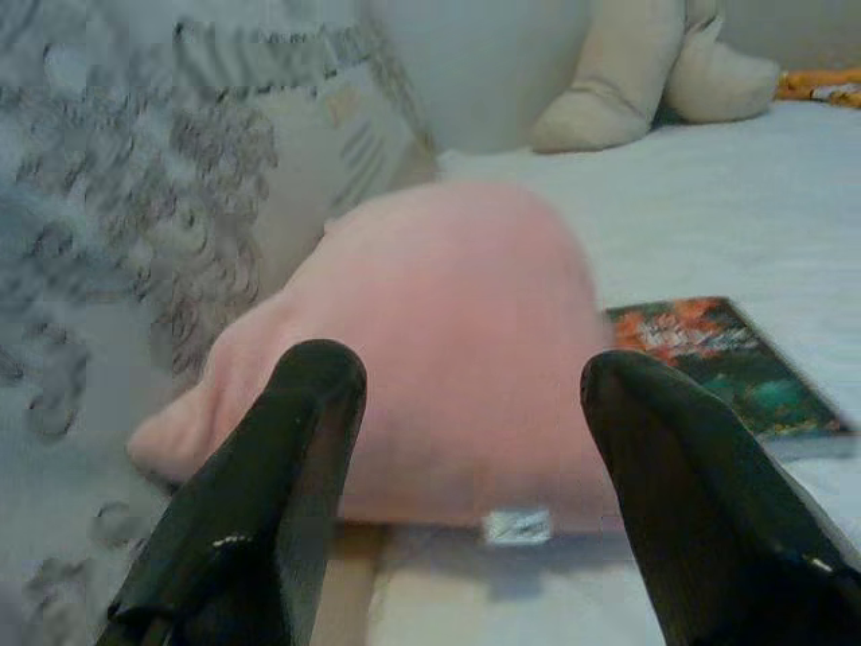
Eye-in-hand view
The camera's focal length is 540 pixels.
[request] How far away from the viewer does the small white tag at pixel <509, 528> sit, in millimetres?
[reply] The distance from the camera to the small white tag at pixel <509, 528> is 244 mm.
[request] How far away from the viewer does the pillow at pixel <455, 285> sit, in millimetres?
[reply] The distance from the camera to the pillow at pixel <455, 285> is 321 mm.
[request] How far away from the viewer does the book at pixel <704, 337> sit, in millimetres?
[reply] The distance from the camera to the book at pixel <704, 337> is 431 mm.
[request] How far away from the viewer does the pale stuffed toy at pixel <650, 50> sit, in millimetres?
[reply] The distance from the camera to the pale stuffed toy at pixel <650, 50> is 1016 mm.
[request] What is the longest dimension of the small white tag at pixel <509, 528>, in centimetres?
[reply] The real-world length of the small white tag at pixel <509, 528> comes to approximately 3.1 cm.
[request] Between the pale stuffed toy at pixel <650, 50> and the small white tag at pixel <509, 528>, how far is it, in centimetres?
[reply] Going straight from the small white tag at pixel <509, 528> to the pale stuffed toy at pixel <650, 50> covers 105.1 cm.
